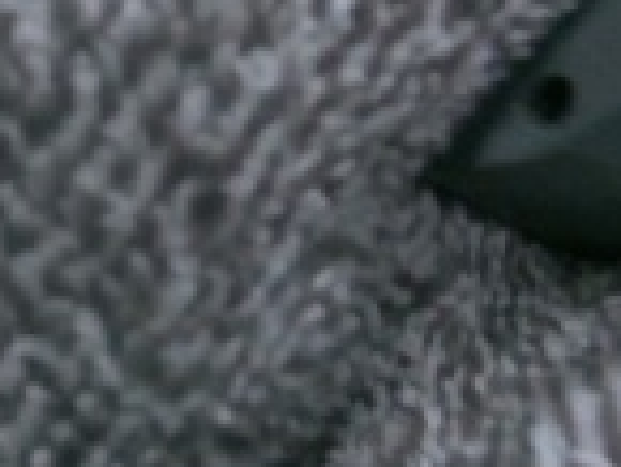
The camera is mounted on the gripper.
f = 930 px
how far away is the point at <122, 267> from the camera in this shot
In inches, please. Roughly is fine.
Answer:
About 2 in.
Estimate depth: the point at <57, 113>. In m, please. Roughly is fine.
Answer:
It's 0.05 m away.
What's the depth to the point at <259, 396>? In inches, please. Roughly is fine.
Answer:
Roughly 2 in.
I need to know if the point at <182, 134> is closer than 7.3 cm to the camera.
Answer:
Yes.
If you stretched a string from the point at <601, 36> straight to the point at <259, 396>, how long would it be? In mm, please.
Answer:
Just about 27 mm.
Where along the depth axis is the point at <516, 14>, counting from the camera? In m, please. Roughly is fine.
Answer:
Depth: 0.05 m.
